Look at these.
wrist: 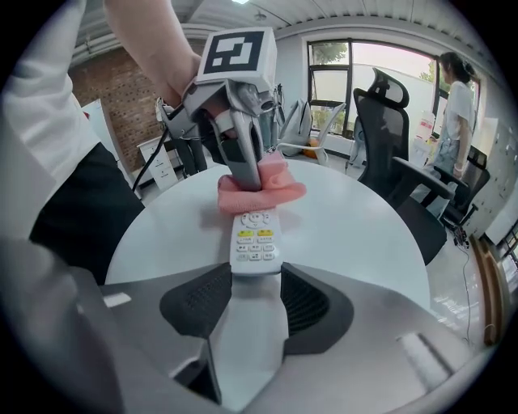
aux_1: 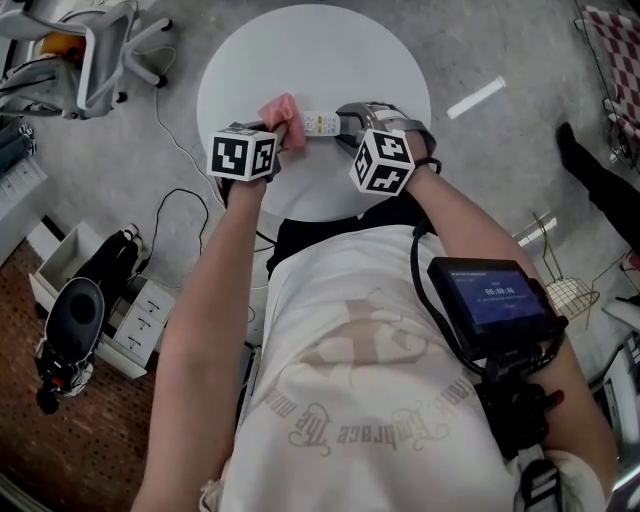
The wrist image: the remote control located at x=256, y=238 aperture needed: 0.050 metres
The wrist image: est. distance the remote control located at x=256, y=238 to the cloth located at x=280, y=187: 0.068 metres
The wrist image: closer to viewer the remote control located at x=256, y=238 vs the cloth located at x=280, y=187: the remote control
